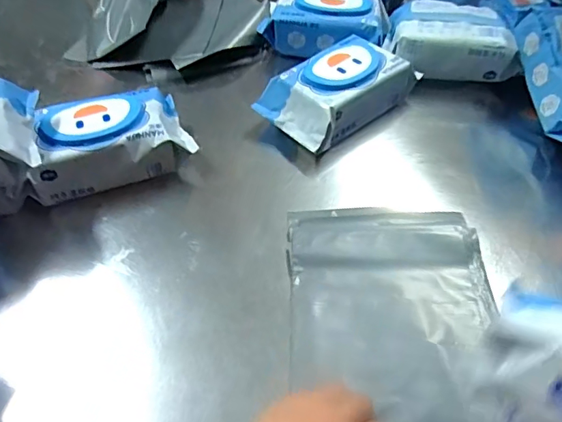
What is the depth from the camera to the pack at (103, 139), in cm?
56.1
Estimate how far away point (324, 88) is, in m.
0.58
